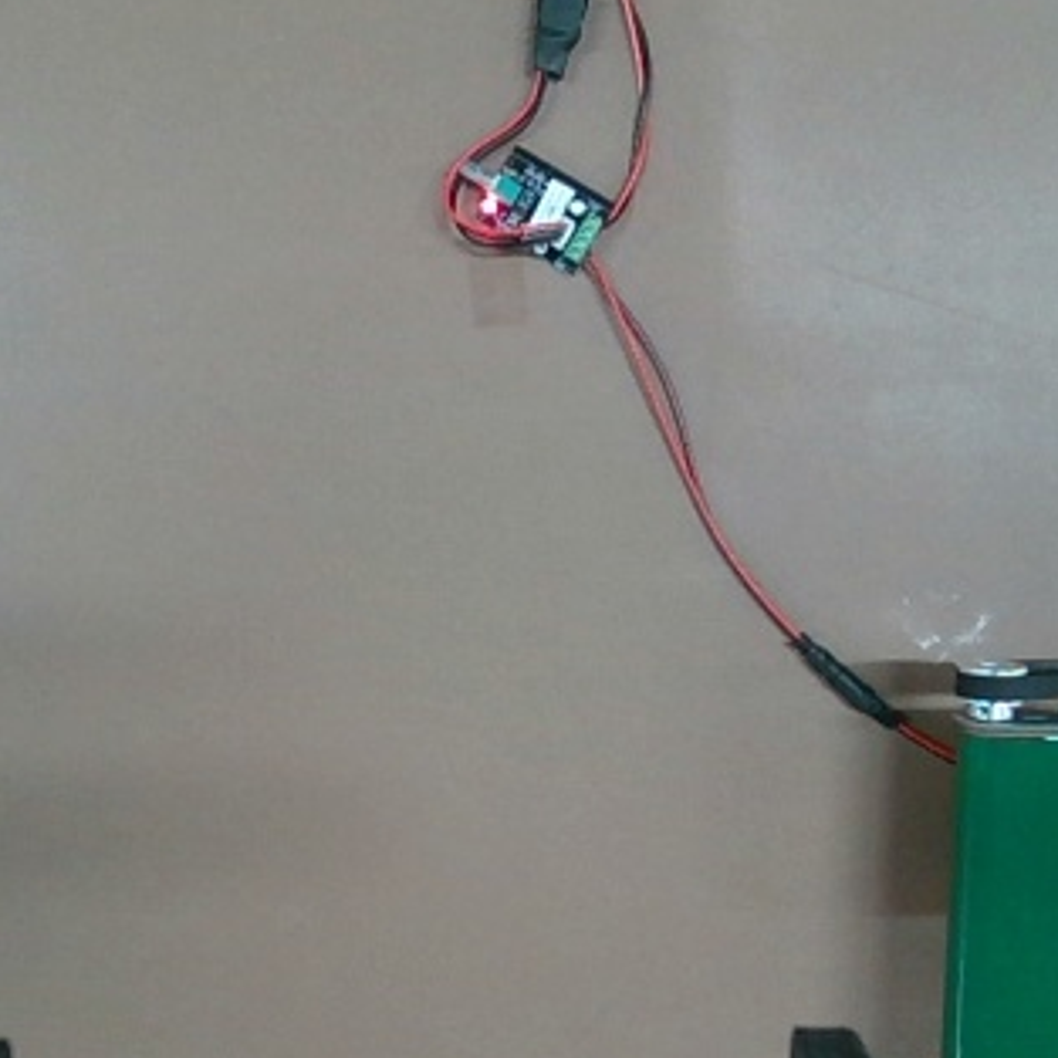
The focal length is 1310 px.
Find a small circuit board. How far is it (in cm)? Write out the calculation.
Pixel: (532, 197)
Opposite edges: (492, 179), (593, 240)
Size in the image = √((593 - 492)² + (240 - 179)²) = 118 px
Actual size ≈ 5.0 cm
Depth = focal length · actual size / size in the image = 1310 · 5.0 / 118 = 55.5 cm
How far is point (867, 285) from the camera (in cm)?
56.8
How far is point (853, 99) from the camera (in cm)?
56.0
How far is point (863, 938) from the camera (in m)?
0.600
